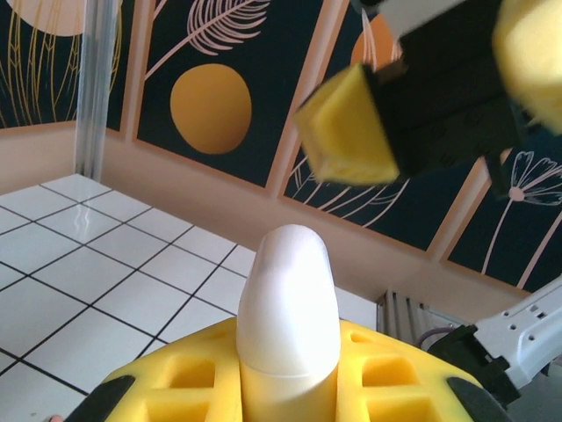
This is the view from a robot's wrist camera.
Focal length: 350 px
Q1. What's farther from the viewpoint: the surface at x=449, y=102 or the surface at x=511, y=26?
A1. surface at x=449, y=102

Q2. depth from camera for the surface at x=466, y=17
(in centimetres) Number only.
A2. 14.9

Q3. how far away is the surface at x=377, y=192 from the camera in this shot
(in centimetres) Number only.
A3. 67.3

